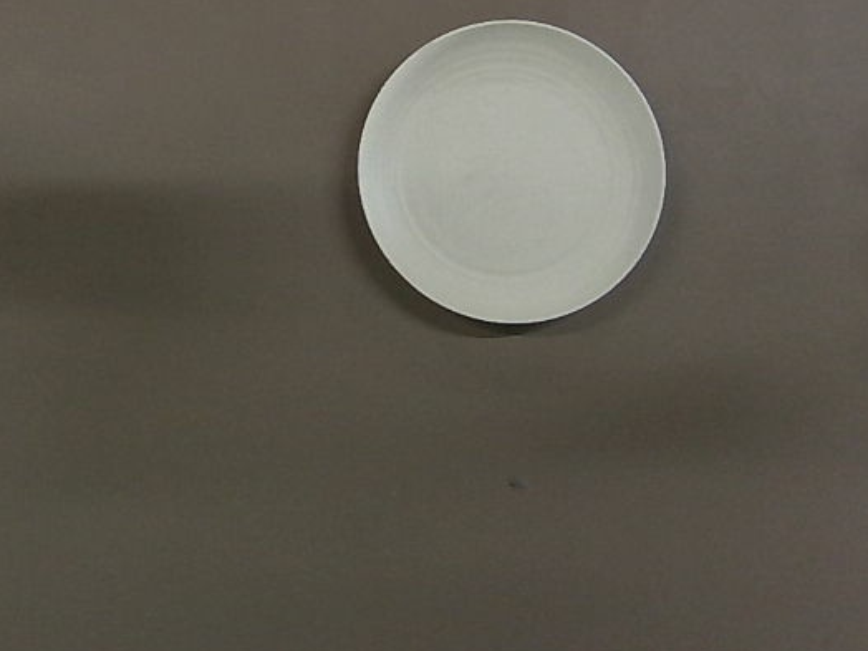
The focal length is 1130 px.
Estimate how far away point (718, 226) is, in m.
0.853
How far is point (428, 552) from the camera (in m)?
0.830
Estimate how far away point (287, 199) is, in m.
0.857
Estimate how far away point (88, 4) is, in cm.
87.8
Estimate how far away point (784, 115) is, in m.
0.867
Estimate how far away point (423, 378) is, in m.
0.843
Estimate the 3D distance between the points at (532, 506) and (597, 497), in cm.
4.8
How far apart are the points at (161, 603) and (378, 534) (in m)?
0.165
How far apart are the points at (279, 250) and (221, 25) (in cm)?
18.0
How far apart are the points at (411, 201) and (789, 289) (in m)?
0.290
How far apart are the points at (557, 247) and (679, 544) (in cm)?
23.4
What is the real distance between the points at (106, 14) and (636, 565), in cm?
57.3
